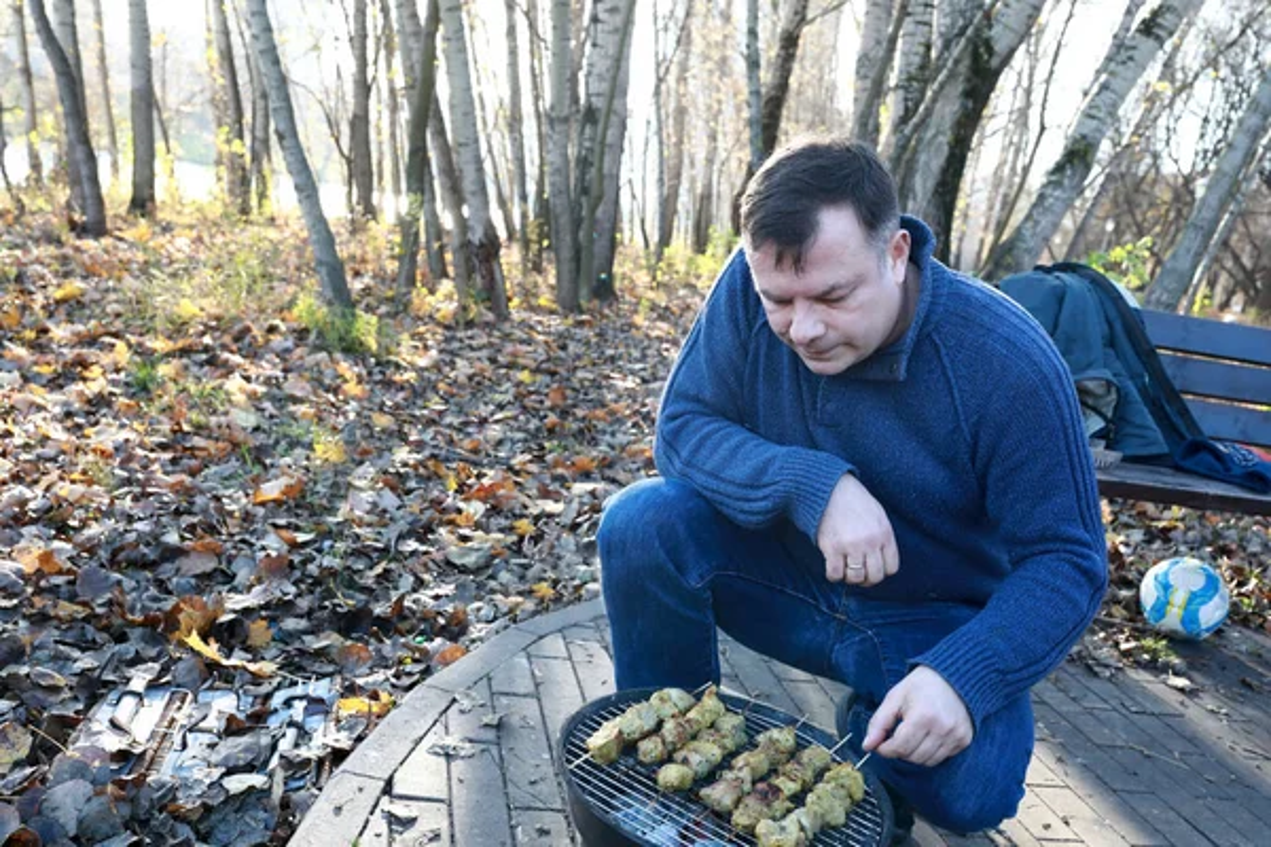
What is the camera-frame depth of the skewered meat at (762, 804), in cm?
193.2
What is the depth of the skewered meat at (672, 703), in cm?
222.6
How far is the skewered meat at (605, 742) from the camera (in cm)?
202.5
